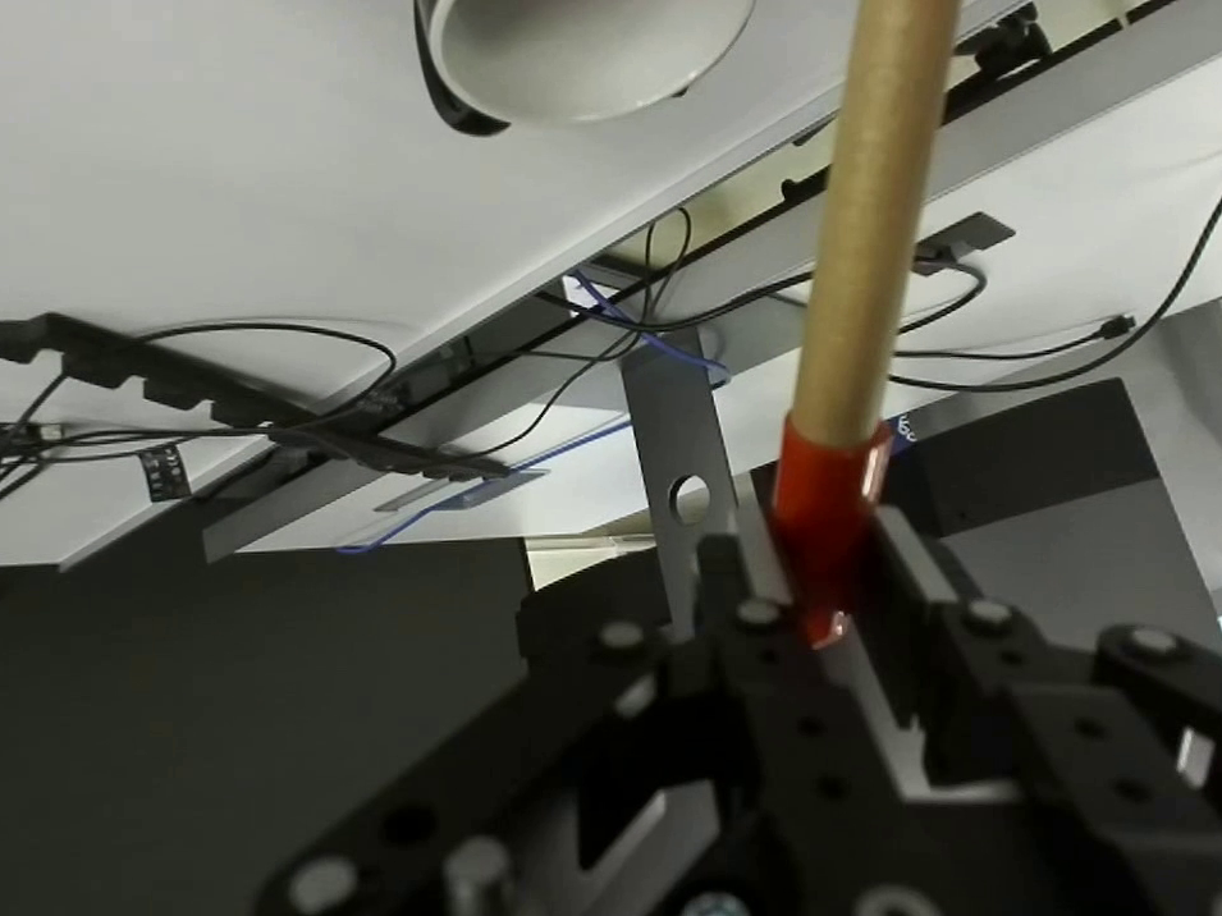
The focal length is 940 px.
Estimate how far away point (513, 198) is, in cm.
48.7
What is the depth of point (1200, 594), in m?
0.608
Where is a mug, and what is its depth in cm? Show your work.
Position in the image: (549, 62)
Edge pixels: (431, 62), (715, 62)
Span in pixels = 715 − 431 = 284 px
Physical span ≈ 7.4 cm
Depth = focal length × physical span / span in pixels = 940 × 7.4 / 284 = 24.5 cm
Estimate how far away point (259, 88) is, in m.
0.362
